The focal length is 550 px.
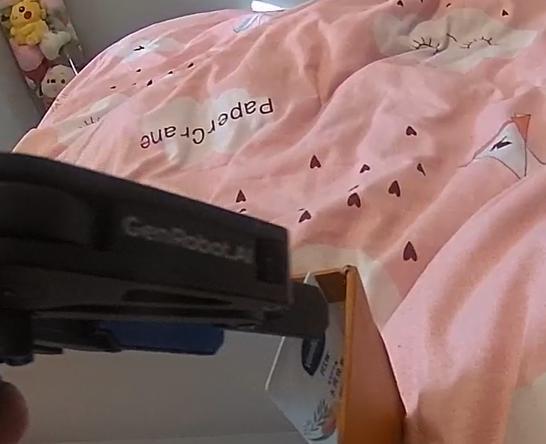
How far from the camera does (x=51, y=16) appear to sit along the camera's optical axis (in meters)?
2.06

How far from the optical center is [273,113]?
0.65 metres

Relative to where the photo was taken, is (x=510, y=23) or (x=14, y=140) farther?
(x=14, y=140)

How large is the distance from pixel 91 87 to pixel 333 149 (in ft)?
2.25

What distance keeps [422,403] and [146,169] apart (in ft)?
1.55

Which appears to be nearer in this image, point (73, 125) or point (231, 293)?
point (231, 293)

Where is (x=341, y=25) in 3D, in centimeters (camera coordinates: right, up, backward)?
(8.4, 26.9, -72.9)

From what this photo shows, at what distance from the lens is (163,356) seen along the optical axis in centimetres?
28.1

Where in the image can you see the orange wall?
(366, 431)

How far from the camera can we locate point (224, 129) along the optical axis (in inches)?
26.03

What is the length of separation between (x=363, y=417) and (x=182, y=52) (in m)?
1.02

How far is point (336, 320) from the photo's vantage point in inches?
9.02

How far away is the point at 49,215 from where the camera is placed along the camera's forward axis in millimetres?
95

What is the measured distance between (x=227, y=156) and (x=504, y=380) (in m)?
0.45

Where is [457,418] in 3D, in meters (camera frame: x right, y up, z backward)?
(0.086, -0.091, -0.242)

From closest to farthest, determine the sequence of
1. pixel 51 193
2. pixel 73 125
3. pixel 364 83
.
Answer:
pixel 51 193 < pixel 364 83 < pixel 73 125

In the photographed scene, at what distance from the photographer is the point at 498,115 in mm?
514

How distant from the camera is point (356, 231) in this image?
0.41 meters
